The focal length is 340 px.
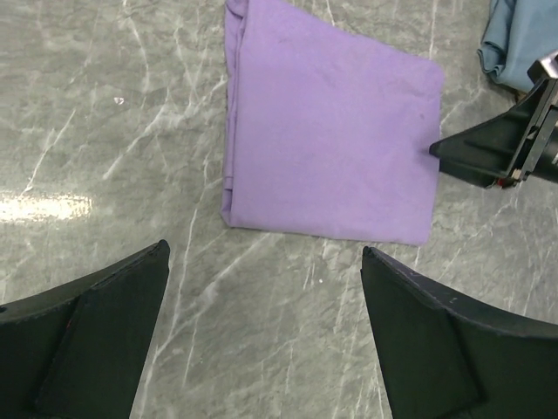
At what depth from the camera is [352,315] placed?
1.256ft

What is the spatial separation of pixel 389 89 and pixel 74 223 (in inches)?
13.90

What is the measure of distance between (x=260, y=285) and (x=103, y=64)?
0.235 meters

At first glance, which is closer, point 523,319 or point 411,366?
point 523,319

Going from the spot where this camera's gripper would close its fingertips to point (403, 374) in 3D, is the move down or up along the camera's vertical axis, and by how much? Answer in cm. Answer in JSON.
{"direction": "down", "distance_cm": 3.0}

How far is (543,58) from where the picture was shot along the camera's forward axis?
37.5 centimetres

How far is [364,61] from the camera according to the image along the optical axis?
0.376 meters

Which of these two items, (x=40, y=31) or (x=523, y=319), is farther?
(x=40, y=31)

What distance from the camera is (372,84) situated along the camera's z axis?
0.387 m

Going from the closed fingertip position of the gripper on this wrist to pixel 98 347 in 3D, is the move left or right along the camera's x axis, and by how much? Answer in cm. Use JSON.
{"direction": "left", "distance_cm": 4.3}

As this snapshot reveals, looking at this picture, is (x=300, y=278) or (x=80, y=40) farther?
(x=300, y=278)

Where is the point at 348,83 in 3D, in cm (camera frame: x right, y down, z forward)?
(7.7, -14.0, 37.1)

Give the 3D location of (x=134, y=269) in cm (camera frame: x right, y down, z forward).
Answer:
(-4.8, 1.9, 11.4)

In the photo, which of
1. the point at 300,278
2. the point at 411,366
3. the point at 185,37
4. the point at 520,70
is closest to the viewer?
the point at 411,366

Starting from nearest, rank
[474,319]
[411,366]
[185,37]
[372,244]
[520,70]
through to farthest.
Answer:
[474,319] < [411,366] < [185,37] < [372,244] < [520,70]

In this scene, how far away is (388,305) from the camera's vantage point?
113 mm

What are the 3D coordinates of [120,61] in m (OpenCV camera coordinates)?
(-0.131, -0.126, 0.283)

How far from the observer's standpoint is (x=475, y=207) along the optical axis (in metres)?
0.509

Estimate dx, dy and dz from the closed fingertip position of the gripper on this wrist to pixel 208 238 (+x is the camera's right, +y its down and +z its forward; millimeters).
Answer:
(-56, 7, 160)

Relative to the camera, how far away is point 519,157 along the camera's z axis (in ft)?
1.135

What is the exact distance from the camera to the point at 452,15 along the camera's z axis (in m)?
0.515

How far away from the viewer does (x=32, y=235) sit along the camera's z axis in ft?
0.807

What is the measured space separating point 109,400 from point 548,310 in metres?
0.734

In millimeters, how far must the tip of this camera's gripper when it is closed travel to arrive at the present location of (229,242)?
174

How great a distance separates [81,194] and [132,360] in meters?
0.193

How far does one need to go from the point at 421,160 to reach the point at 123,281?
0.387 m

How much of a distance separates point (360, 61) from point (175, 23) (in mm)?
196
